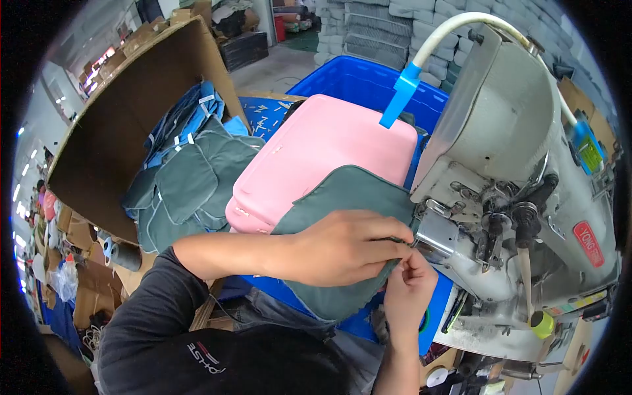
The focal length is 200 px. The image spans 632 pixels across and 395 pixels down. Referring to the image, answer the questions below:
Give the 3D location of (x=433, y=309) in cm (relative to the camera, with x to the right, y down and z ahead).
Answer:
(23.1, 21.3, 33.0)

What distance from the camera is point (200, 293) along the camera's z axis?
268mm

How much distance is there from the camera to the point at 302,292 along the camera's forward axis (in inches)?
10.67

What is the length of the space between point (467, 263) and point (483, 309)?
0.457 ft

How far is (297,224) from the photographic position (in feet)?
0.981

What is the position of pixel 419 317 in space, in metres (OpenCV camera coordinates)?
(0.127, 0.146, 0.213)

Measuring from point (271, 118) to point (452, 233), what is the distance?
62.0 centimetres

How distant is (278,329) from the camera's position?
0.407 m

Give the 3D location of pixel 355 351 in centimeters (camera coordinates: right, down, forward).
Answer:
(8.5, 36.3, 40.5)

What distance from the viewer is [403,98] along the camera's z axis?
0.131 m

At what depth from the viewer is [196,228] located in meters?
0.444

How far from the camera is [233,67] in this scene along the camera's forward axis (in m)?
1.916

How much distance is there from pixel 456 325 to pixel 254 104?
943mm

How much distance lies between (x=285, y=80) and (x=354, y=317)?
2.226m

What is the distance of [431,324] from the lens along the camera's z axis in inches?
12.66

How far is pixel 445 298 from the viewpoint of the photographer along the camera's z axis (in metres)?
0.337
